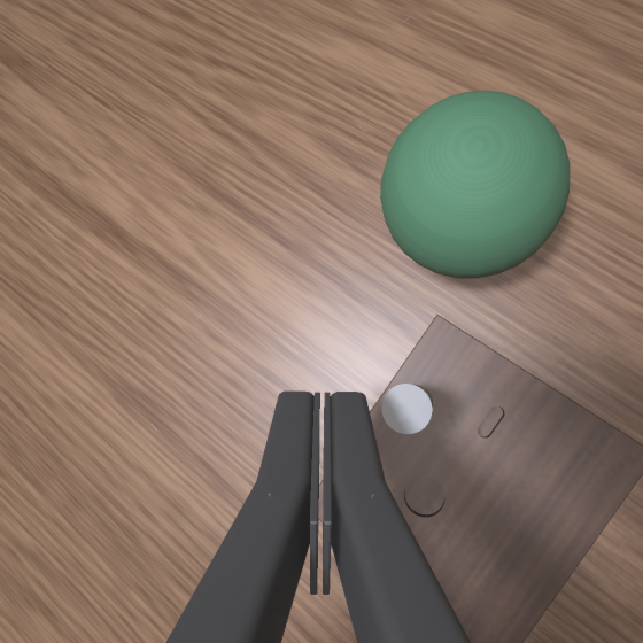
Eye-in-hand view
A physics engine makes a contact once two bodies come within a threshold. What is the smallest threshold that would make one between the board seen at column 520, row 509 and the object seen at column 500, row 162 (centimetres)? 1.8 centimetres
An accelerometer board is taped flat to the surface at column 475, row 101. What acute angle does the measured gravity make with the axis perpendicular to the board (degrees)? 34°
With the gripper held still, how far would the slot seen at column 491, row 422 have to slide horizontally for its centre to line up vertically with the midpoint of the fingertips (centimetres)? 5.1 centimetres
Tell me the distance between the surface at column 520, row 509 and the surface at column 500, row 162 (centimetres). 12.6 centimetres
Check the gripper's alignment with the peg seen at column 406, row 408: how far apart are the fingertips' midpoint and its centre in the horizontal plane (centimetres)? 2.1 centimetres
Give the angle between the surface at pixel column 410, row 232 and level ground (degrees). 63°
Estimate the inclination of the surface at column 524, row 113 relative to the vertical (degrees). 52°
